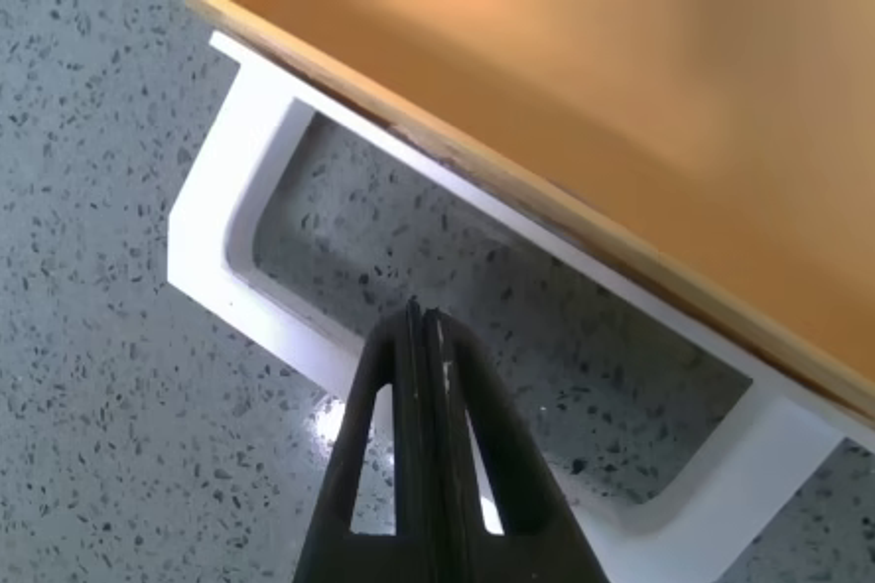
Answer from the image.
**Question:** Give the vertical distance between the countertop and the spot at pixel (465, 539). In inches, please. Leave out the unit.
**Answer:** 4.0

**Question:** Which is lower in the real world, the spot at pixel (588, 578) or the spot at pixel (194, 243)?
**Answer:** spot at pixel (194, 243)

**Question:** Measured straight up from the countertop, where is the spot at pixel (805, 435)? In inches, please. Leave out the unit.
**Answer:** 1.5

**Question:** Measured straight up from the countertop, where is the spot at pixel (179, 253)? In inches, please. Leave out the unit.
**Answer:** 1.4

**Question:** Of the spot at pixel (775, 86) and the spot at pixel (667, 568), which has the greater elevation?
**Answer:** spot at pixel (667, 568)

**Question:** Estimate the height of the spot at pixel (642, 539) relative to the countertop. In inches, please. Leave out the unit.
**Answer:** 1.4

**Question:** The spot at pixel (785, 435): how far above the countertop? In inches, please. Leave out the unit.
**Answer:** 1.4

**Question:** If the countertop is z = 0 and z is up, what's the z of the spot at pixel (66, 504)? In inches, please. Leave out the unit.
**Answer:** 0.0

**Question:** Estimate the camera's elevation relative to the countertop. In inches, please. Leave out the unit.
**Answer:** 6.9

